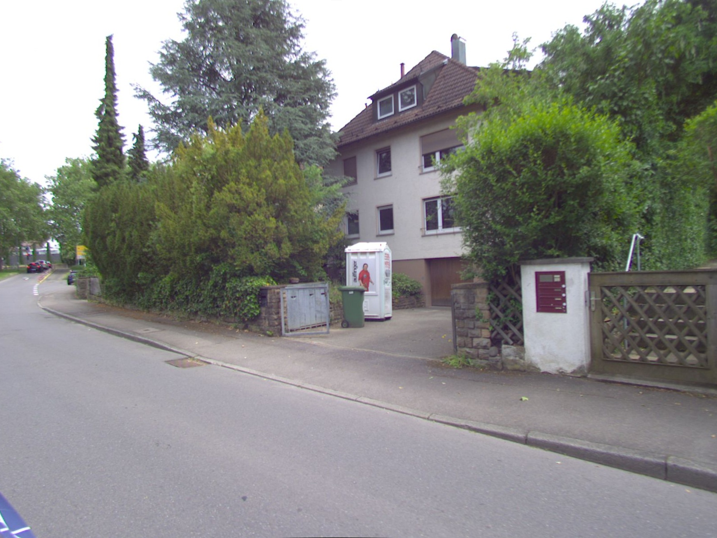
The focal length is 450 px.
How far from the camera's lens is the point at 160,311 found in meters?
13.4

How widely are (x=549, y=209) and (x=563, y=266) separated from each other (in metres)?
0.75

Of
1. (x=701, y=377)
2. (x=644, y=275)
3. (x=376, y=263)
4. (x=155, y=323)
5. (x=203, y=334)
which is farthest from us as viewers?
(x=155, y=323)

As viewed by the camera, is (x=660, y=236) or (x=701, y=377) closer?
(x=701, y=377)

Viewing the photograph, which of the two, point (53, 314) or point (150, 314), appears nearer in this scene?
point (150, 314)

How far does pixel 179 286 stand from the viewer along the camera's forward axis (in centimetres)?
1239

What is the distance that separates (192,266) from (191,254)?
1.30ft

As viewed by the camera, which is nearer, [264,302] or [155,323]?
[264,302]

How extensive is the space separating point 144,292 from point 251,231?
6.09 meters

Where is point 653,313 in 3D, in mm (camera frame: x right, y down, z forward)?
(3155, 461, 4947)

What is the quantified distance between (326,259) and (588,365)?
6897 millimetres

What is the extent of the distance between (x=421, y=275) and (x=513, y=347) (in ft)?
47.3

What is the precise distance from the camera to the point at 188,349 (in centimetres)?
967

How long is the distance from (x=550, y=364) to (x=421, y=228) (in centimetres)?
1508

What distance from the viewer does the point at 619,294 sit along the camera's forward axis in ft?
17.0

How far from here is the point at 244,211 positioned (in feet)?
31.8

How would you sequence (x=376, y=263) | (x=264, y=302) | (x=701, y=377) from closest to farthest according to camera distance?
(x=701, y=377), (x=264, y=302), (x=376, y=263)

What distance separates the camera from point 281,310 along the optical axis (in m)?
9.53

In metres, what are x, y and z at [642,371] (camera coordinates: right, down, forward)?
(3.51, 1.23, 5.69)

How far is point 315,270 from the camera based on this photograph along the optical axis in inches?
471

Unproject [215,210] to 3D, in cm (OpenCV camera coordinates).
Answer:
(-335, -131, 1028)

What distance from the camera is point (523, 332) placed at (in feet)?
19.4

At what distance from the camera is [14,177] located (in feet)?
221
